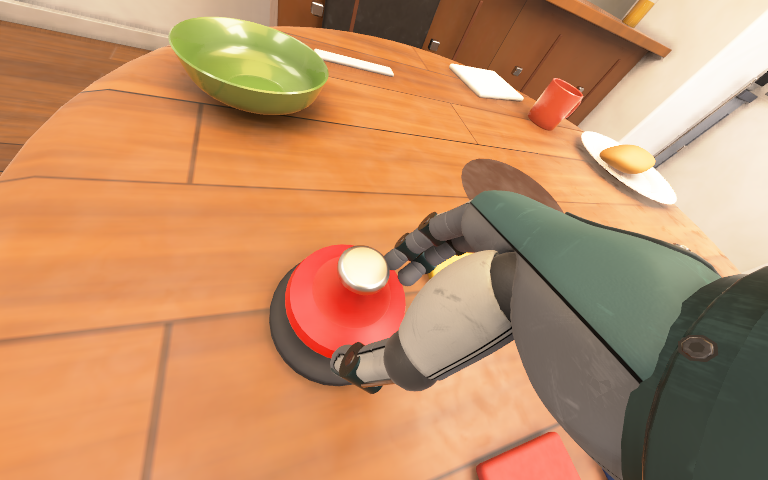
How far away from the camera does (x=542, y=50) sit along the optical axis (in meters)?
1.386

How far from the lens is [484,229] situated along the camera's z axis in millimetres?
104

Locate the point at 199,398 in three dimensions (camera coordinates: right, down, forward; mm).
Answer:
(-119, 103, 181)

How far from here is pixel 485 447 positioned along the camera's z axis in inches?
8.65

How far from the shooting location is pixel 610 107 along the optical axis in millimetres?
1726

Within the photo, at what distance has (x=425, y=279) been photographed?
0.978 ft

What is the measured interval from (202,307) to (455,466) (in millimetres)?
223

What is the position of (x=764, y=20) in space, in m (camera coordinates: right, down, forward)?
(1.655, -0.955, 1.215)

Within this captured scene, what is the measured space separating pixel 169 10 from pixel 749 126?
3.346 m

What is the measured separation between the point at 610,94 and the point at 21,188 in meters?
2.415

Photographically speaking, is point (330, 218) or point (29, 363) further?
point (330, 218)

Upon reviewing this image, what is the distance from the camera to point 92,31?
4.702ft

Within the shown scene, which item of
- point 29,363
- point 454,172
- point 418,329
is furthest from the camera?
point 454,172

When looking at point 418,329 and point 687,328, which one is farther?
point 418,329

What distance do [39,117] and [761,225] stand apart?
360.9cm

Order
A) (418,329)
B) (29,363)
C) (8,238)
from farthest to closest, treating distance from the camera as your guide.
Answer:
(8,238), (29,363), (418,329)

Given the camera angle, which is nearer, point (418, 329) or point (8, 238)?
point (418, 329)

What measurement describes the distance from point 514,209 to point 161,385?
229mm

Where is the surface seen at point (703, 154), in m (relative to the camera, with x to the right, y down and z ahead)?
(2.096, -0.561, 1.832)

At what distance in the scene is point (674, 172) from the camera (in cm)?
196.1

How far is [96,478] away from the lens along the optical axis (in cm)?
14.8

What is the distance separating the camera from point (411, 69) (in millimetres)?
642

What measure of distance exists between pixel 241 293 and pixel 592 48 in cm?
200.0
